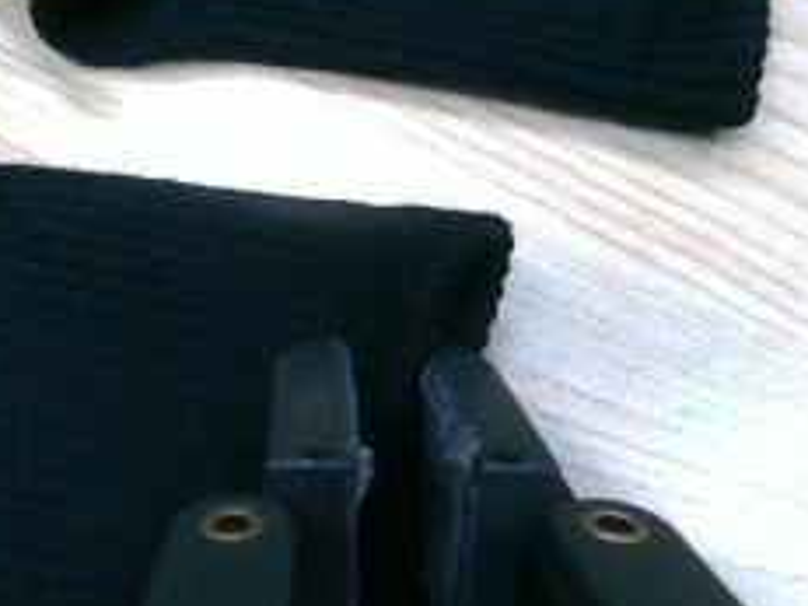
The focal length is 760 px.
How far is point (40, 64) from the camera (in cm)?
14.6
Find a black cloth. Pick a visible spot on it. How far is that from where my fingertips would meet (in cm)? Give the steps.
Where the fingertips would meet: at (363, 418), depth ≈ 11.2 cm
Black cloth: at (620, 36), depth ≈ 13.2 cm
Ahead = object depth - fingertip depth = 13.2 - 11.2 = 2.0 cm
Right of the fingertips ≈ 4.7 cm
Down from the fingertips ≈ -6.5 cm
Straight-line distance = √(ahead² + right² + down²) = √(2.0² + 4.7² + (-6.5)²) = 8.3 cm
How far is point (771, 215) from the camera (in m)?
0.124
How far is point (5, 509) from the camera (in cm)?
9.4
